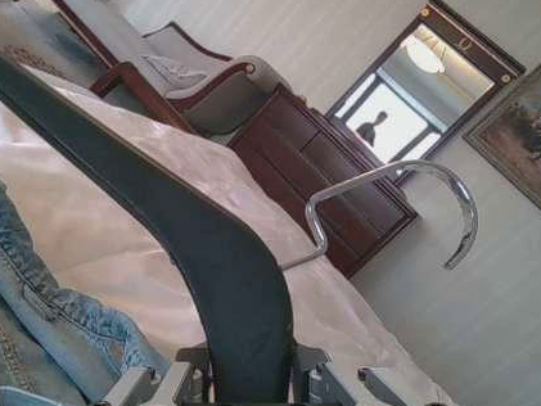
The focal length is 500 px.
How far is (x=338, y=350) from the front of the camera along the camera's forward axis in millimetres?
1048

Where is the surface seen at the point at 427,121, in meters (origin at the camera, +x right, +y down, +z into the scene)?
(1.005, -0.521, 3.397)

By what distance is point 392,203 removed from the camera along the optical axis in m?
2.993

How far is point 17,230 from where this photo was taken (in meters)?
0.463

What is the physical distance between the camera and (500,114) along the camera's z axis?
10.784 feet

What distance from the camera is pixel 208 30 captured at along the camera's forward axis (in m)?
3.928

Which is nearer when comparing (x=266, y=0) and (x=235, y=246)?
(x=235, y=246)

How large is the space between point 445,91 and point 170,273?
9.995 ft

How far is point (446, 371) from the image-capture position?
10.939 ft

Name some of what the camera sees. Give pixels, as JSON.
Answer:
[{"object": "black bar", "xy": [143, 195]}]

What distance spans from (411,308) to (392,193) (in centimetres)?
90.6

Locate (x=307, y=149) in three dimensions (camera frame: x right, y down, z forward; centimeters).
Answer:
(22.2, -32.3, 315.3)

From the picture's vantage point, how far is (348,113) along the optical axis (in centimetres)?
354.4

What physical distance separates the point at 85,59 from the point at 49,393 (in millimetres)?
3836

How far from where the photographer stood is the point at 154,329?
586 millimetres

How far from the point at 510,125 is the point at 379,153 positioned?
790 mm

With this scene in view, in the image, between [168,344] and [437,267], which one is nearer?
[168,344]

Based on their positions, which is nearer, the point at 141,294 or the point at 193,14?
the point at 141,294
